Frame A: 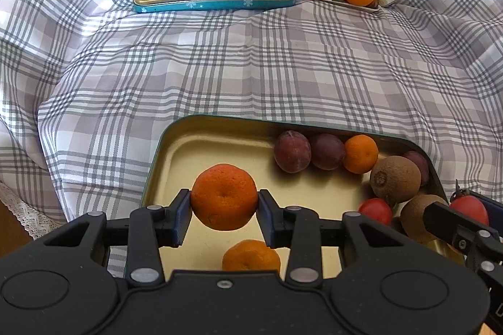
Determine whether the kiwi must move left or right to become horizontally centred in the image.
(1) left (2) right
(1)
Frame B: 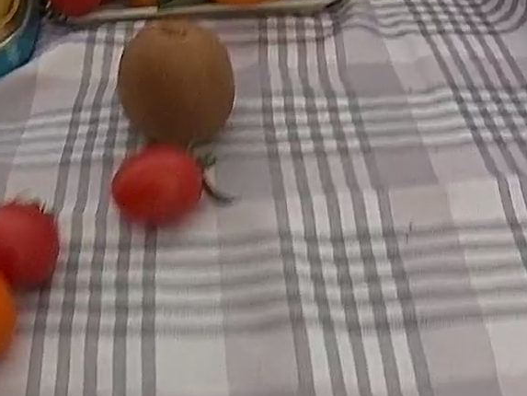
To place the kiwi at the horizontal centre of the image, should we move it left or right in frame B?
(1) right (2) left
(1)
